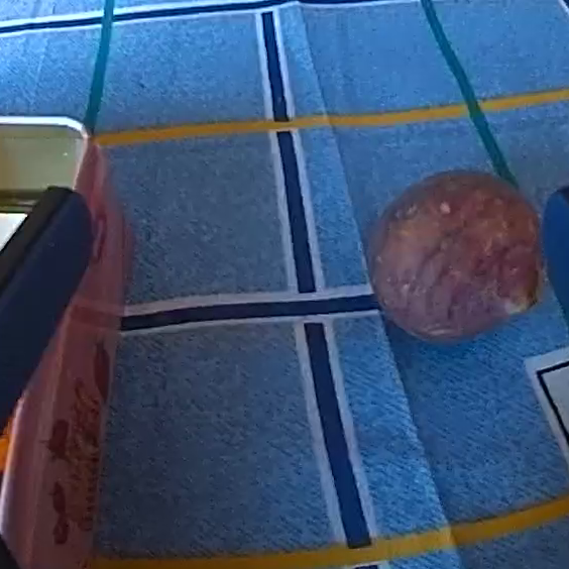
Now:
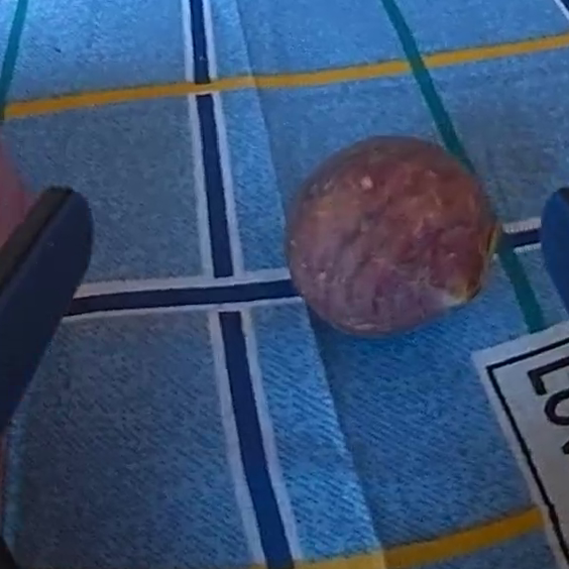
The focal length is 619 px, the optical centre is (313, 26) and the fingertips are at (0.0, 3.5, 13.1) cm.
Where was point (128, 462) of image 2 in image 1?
[223, 453]
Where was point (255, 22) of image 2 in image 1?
[327, 67]
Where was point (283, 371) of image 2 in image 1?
[363, 374]
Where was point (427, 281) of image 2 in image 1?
[494, 292]
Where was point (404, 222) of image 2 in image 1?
[477, 241]
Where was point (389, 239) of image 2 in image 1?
[464, 255]
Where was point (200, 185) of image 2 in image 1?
[283, 211]
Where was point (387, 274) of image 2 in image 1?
[462, 286]
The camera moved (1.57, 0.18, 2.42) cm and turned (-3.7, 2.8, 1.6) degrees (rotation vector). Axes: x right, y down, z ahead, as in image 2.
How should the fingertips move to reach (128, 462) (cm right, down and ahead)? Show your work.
Same point in image 1: (223, 453)
Lens distortion: too large to triangulate
Depth by eye ≈ 11.3 cm
Right of the camera ≈ -4.3 cm
Down from the camera ≈ 10.2 cm
From the fingertips = (right, down, depth) − fingertips = (-4.3, 10.2, 11.3) − (0.0, 3.5, 13.1) = (-4.3, 6.7, -1.8) cm
Would the fingertips close on that exact spot? no
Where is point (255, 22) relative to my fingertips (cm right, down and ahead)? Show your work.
Same point in image 1: (327, 67)
Lens distortion: small
Corrected for the turn = (327, 67) rotated by (3.7, -2.8, -1.6) degrees = (297, 27)
Shift in x = 297 − 255 = 42 px
Pixels from centre = 297 − 313 = -16 px
Depth = (focal length × move right − pixels from centre × move ahead) / shift = (619 × 1.57 − (-16) × 2.42) / 42 = (971.83 − (-38.72)) / 42 = 1010.55 / 42 = 24.1 cm
Right of the camera = (x − centre x) × depth / focal length = (255 − 313) × 24.1 / 619 = -2.3 cm
Down from the camera = (y − centre y) × depth / focal length = (22 − 26) × 24.1 / 619 = -0.2 cm
From the fingertips = (right, down, depth) − fingertips = (-2.3, -0.2, 24.1) − (0.0, 3.5, 13.1) = (-2.3, -3.7, 11.0) cm
Would the fingertips close on that exact spot? no
